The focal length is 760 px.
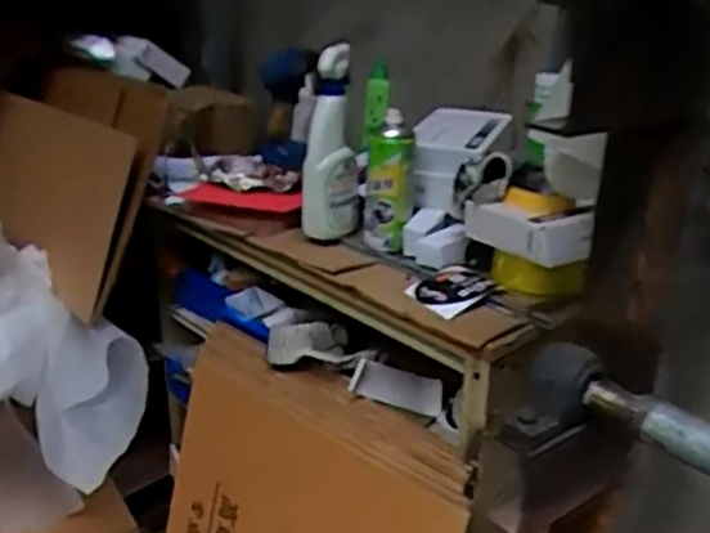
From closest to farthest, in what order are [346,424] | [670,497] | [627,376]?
1. [627,376]
2. [346,424]
3. [670,497]

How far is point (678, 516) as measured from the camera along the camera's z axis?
1095mm

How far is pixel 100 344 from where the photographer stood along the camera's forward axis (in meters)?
1.268

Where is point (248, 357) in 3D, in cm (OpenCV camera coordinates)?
(-15.8, 13.5, 112.8)

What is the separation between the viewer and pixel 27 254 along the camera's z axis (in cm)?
139.0

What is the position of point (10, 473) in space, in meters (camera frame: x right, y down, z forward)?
(-0.588, 0.353, 1.295)

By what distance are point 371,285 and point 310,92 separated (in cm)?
61.2

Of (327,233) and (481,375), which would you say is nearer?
(481,375)

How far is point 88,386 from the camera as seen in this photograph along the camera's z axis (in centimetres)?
128.2

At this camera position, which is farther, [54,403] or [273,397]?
[54,403]

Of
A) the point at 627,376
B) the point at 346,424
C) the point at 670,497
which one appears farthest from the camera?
the point at 670,497

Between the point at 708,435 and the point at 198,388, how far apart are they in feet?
2.694

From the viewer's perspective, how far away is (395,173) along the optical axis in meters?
1.013

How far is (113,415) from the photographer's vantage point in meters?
1.268

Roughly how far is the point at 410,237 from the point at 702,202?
38.6cm

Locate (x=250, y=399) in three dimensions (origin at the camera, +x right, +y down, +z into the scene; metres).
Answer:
(-0.150, 0.190, 1.081)

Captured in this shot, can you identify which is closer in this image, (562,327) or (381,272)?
(562,327)

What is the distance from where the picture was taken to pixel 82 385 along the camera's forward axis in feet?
4.208

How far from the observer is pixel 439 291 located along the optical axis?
92.2 centimetres

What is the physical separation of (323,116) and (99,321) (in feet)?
1.959

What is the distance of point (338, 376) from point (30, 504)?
2.272 ft

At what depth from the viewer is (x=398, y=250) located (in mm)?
1029

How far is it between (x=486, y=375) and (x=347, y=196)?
0.365 meters
